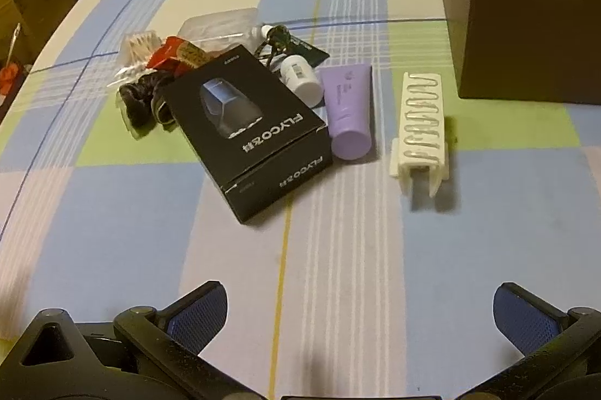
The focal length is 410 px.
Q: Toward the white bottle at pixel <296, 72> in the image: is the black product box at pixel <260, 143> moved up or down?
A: up
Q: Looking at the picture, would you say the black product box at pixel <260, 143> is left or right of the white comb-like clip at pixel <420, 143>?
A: left
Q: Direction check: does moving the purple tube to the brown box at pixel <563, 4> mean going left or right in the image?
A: right
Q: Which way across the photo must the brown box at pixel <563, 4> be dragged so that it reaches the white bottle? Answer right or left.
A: left
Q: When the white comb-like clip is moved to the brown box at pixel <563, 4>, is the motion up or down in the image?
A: up
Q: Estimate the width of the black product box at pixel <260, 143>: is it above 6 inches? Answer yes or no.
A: no
